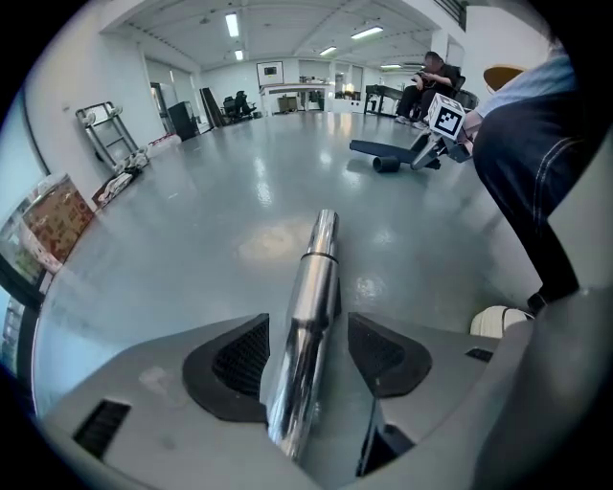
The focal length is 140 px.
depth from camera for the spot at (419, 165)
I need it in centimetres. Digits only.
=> 29
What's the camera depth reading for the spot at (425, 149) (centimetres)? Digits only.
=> 26
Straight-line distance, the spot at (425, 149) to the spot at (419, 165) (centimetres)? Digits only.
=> 4
